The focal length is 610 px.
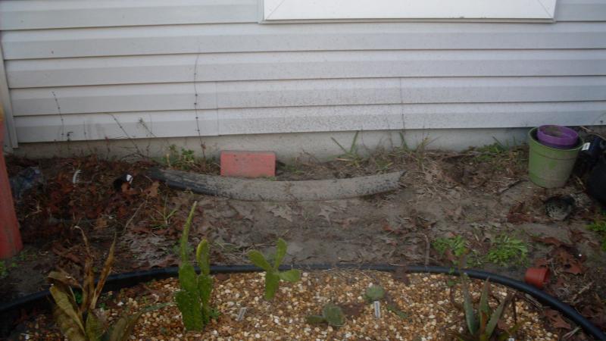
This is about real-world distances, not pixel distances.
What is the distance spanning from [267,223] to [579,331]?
1973 mm

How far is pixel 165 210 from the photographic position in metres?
4.04

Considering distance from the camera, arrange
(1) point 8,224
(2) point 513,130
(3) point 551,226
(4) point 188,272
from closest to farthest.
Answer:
1. (4) point 188,272
2. (1) point 8,224
3. (3) point 551,226
4. (2) point 513,130

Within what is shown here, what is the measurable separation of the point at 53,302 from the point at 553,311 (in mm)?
2688

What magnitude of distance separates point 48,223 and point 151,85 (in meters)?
1.22

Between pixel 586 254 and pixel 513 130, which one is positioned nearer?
pixel 586 254

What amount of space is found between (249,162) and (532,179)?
84.2 inches

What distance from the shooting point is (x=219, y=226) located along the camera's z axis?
4000 millimetres

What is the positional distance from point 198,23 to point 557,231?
2.84 m

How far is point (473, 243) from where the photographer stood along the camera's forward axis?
12.9 ft

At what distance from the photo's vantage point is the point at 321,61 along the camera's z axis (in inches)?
175

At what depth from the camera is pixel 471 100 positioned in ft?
15.5

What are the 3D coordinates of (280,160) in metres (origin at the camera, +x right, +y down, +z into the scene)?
(-0.18, -0.08, 4.79)

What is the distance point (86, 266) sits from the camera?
2.97 m

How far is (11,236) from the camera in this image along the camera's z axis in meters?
3.59

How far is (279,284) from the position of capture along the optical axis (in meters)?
3.47

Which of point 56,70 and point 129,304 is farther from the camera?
point 56,70

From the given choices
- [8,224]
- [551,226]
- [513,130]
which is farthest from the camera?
[513,130]

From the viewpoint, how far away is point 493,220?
164 inches

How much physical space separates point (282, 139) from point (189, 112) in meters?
0.74

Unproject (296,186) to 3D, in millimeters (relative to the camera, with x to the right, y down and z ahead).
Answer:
(-47, 113, 4445)

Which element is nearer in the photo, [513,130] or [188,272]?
[188,272]

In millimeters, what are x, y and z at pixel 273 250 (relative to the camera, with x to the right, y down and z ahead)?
(-188, 502, 3834)
